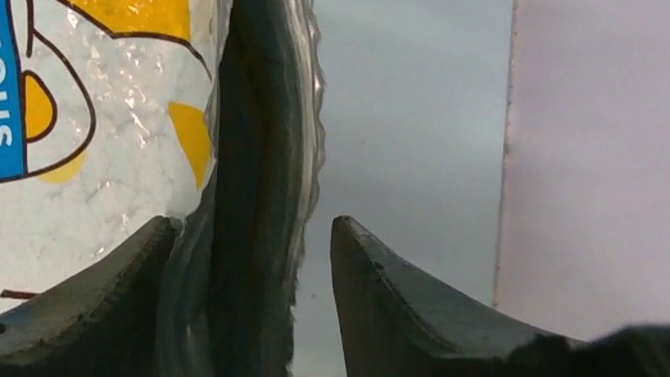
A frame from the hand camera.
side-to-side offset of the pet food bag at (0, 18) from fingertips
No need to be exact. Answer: Estimate: 7 cm left.
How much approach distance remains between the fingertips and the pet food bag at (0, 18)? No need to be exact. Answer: I'd say 4 cm.
